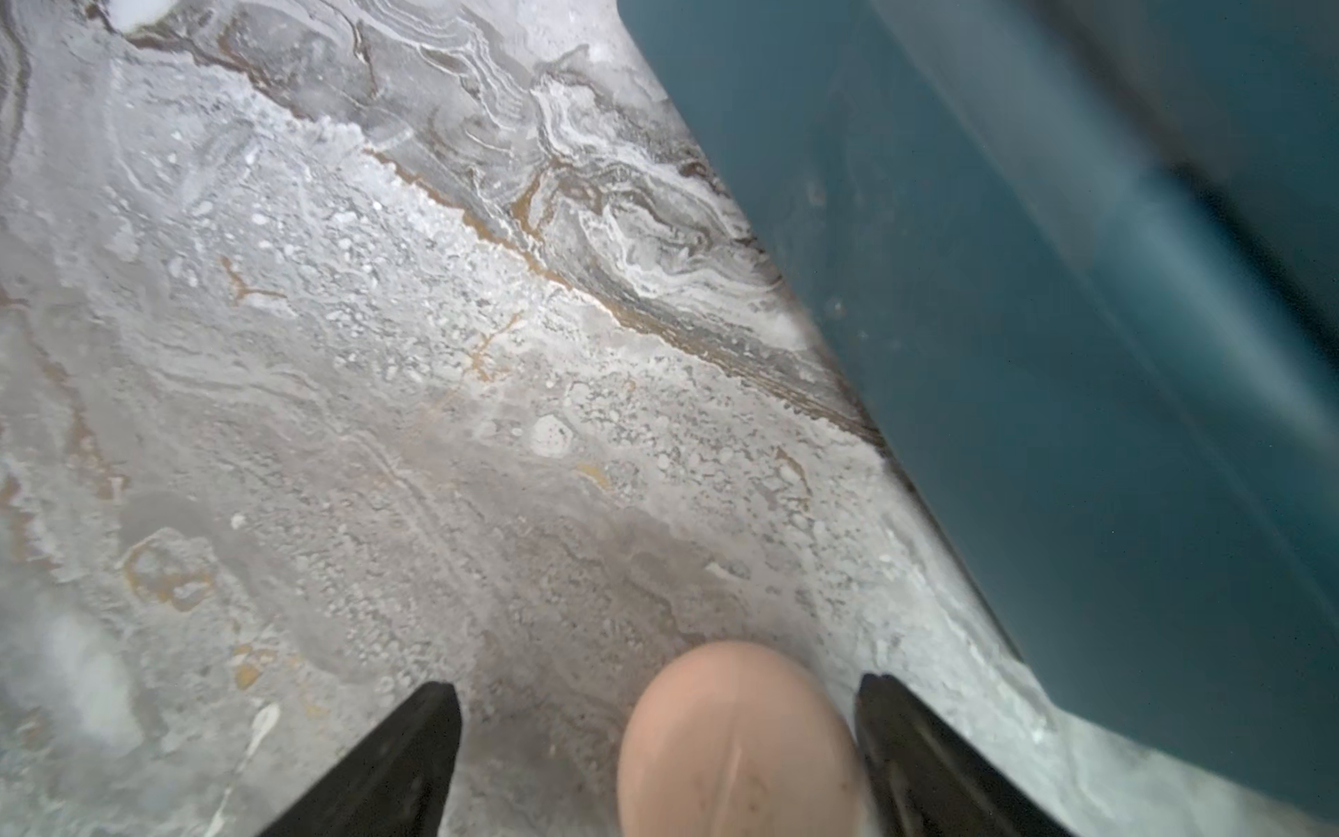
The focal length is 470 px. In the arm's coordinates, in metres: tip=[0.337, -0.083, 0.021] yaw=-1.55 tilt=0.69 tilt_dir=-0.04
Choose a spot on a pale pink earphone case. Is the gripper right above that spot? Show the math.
Pale pink earphone case: at (740, 740)
Going straight down, the gripper lands at: (655, 675)
Error right in the image ≈ 0.016 m
Error up in the image ≈ -0.006 m
Image right, in the arm's axes = (cos(yaw), sin(yaw)) = (cos(-1.55), sin(-1.55)) = (0.021, -1.000)
Image up, in the arm's axes = (-sin(yaw), cos(yaw)) = (1.000, 0.021)
Move = error right · image right + error up · image up = 0.016 · (0.021, -1.000) + (-0.006) · (1.000, 0.021) = (-0.006, -0.016) m
Goal = tip + move = (0.337, -0.083) + (-0.006, -0.016) = (0.331, -0.099) m
Distance to move = √((-0.006)² + (-0.016)²) = 0.017 m
Lined up (within 0.02 m)? 0.017 < 0.02, so yes
